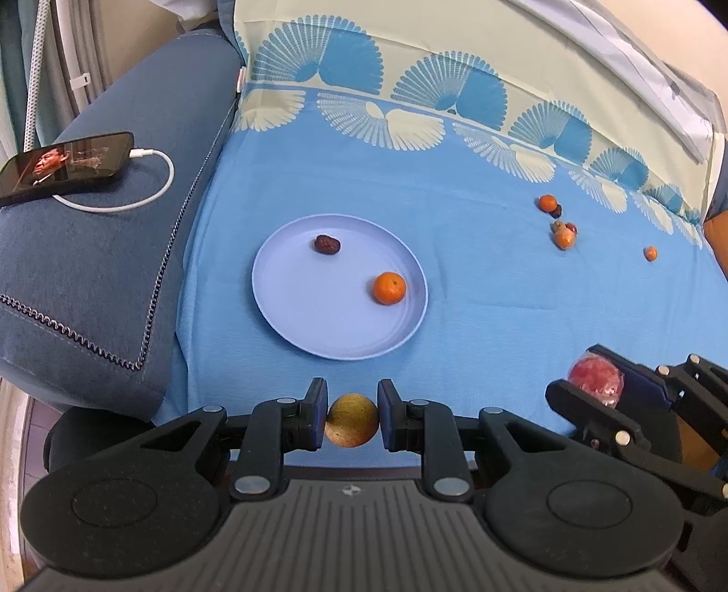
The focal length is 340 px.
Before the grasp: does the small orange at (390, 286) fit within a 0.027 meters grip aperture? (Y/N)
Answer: N
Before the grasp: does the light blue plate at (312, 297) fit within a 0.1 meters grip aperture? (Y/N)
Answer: N
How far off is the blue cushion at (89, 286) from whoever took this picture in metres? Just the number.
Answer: 0.204
